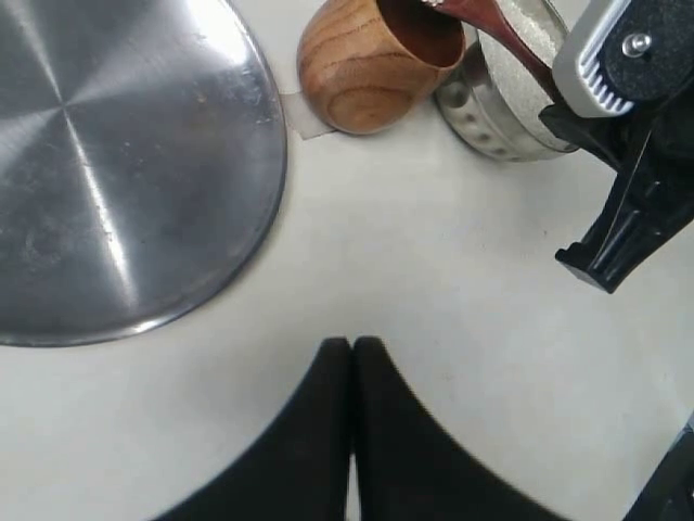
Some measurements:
Of the point at x=209, y=111 and the point at x=312, y=410, the one nearer the lens is the point at x=312, y=410.
The point at x=24, y=302 appears at a camera distance of 7.6 in.
The point at x=298, y=406 lies at roughly 3.4 in from the camera.
Of the point at x=330, y=101 and the point at x=646, y=237, the camera is farther from the point at x=330, y=101.
